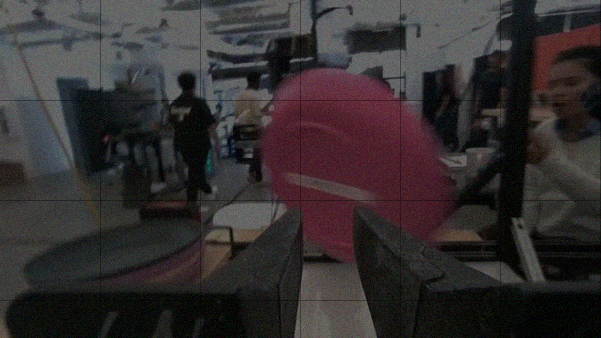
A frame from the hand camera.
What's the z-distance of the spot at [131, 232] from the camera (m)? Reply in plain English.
I'd say 0.429 meters.
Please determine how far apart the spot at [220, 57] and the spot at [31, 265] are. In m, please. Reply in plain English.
They're about 5.079 meters apart.
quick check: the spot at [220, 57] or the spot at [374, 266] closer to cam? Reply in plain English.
the spot at [374, 266]
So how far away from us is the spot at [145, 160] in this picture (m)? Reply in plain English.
Around 3.887 meters.
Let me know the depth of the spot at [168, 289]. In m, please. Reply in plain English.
Roughly 0.035 meters.
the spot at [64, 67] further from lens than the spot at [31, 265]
yes
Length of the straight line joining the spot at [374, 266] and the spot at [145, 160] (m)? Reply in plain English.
The distance is about 4.318 meters.
